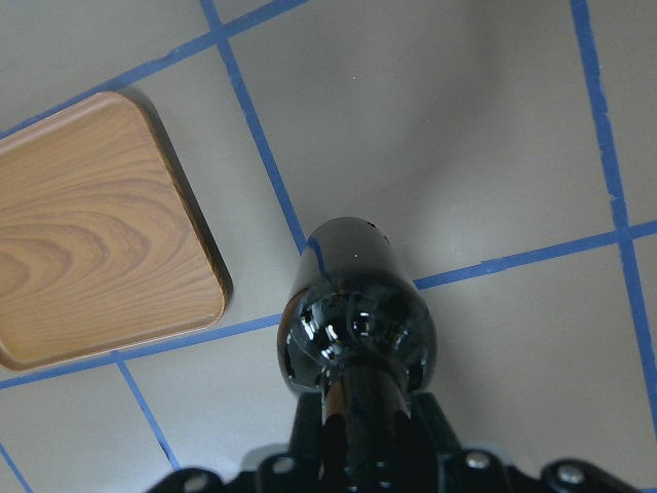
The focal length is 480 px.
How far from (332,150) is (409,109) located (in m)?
0.067

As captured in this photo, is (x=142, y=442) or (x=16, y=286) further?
(x=142, y=442)

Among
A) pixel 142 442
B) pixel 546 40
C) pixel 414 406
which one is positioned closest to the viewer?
pixel 414 406

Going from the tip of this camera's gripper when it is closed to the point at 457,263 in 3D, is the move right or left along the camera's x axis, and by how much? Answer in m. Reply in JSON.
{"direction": "right", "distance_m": 0.091}

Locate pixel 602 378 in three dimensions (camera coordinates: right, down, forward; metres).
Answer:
(0.225, 0.109, 0.394)

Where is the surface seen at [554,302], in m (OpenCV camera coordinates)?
(0.179, 0.045, 0.381)

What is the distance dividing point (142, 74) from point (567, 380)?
17.13 inches

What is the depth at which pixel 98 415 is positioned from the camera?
540mm

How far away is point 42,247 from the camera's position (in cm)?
47.1

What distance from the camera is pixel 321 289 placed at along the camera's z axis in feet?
0.668

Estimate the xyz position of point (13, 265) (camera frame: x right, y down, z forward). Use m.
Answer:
(-0.325, 0.019, 0.488)

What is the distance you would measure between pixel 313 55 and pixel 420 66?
7.9 cm

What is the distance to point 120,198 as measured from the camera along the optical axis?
43.2cm

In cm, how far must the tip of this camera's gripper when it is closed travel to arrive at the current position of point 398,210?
24.3

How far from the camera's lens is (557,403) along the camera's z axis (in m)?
0.411

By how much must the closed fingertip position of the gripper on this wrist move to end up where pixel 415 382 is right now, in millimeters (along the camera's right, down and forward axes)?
(22, -4, 29)

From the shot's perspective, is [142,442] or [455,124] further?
[142,442]

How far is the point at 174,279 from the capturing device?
450 millimetres

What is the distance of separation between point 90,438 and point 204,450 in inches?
5.77

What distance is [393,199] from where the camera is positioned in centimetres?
38.1

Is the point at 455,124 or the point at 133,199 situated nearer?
the point at 455,124

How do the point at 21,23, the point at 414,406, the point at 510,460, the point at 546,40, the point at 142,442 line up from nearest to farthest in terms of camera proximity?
the point at 414,406 < the point at 546,40 < the point at 21,23 < the point at 510,460 < the point at 142,442

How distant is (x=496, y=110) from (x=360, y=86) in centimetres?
10.0

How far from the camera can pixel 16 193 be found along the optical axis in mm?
456

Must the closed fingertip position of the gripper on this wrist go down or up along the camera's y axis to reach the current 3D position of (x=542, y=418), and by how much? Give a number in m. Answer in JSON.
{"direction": "down", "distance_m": 0.094}

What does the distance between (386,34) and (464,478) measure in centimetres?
31.0

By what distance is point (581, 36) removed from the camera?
31.6cm
